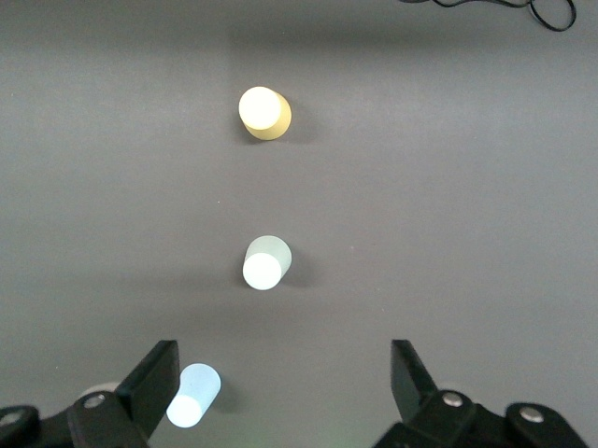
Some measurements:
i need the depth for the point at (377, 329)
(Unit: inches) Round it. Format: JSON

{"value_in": 24}

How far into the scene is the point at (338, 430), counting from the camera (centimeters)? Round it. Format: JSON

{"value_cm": 65}

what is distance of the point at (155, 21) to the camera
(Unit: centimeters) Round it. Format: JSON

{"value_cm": 54}

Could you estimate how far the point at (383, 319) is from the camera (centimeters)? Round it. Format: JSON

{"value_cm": 62}

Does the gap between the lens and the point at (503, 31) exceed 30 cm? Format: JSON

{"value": true}

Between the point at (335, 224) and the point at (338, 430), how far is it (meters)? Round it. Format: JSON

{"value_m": 0.38}

